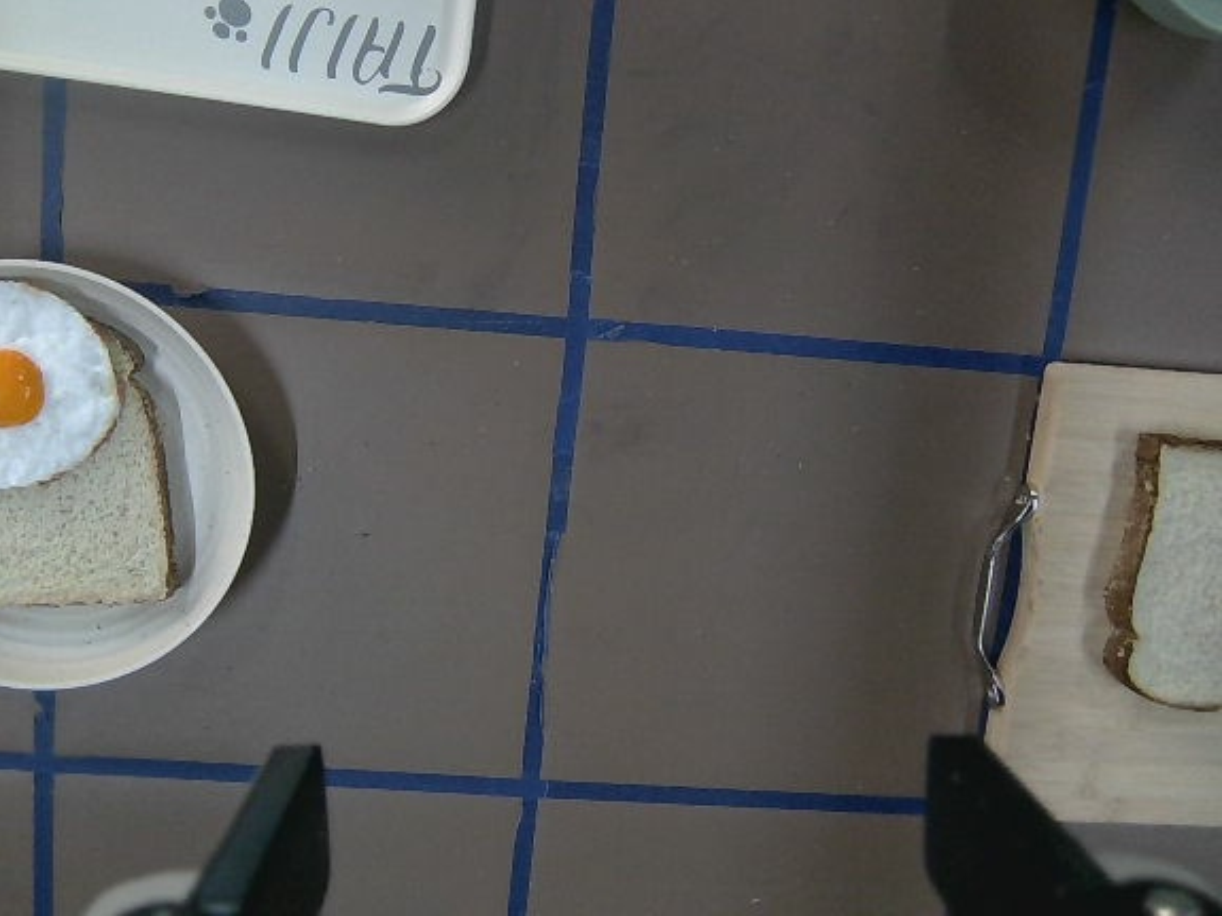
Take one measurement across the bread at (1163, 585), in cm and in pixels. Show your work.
Actual size ≈ 13.7 cm
Edges: (1163, 434), (1163, 702)
Size in pixels = 702 − 434 = 268 px
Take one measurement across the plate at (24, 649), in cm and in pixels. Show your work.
Actual size ≈ 20.0 cm
Edges: (58, 264), (58, 687)
Size in pixels = 687 − 264 = 423 px
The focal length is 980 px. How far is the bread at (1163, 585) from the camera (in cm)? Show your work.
Distance from the camera = focal length × actual size ÷ size in pixels = 980 × 13.7 ÷ 268 = 50.1 cm
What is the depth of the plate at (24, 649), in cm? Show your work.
Distance from the camera = focal length × actual size ÷ size in pixels = 980 × 20.0 ÷ 423 = 46.3 cm
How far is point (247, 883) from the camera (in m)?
0.110
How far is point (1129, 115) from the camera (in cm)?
47.1
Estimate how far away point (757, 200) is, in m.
0.467
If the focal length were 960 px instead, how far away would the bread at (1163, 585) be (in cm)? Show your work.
Distance from the camera = focal length × actual size ÷ size in pixels = 960 × 13.7 ÷ 268 = 49.1 cm
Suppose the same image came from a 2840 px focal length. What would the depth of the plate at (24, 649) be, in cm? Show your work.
Distance from the camera = focal length × actual size ÷ size in pixels = 2840 × 20.0 ÷ 423 = 134.3 cm
